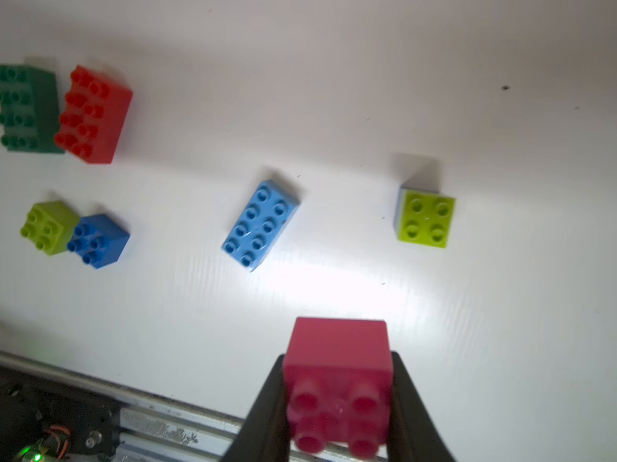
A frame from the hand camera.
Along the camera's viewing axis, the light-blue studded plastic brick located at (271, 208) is 20.6 cm out.
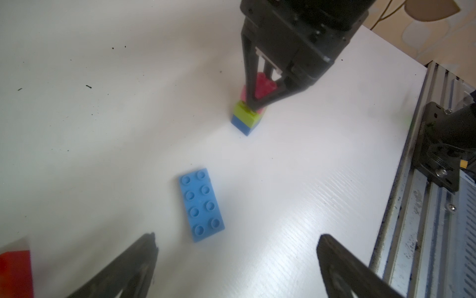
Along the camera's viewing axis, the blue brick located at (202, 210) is 16.8 cm out.
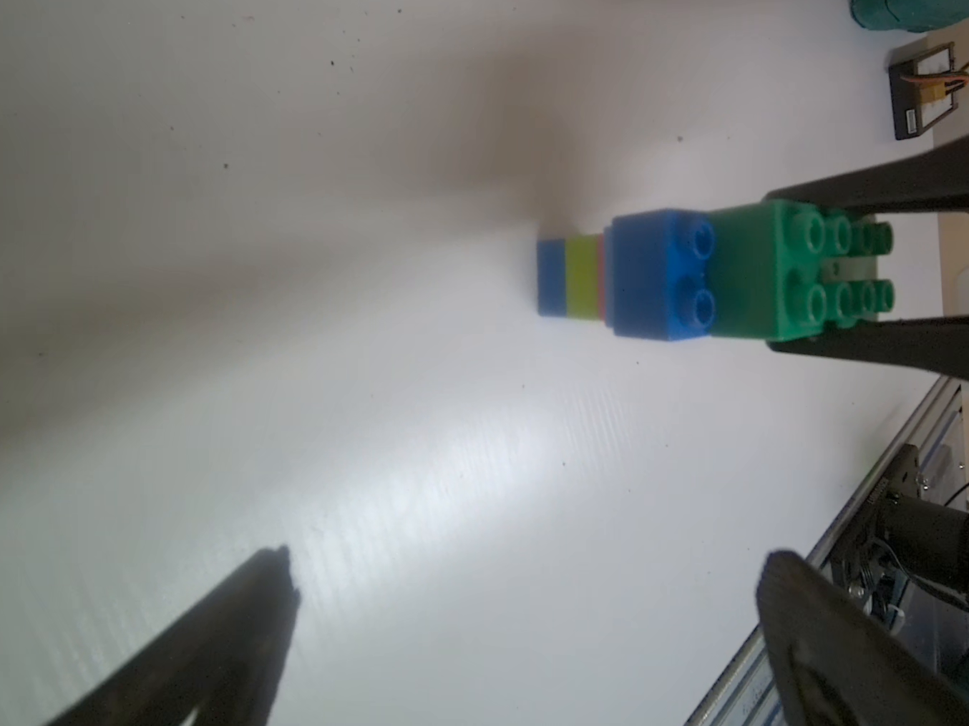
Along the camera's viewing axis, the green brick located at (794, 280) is 13.1 cm out.
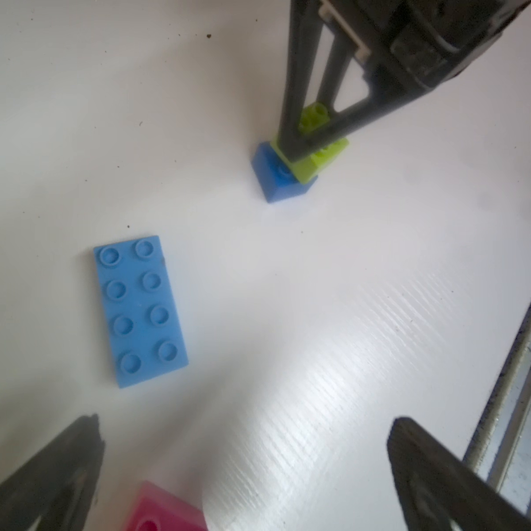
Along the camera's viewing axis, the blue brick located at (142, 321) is 13.8 cm out.
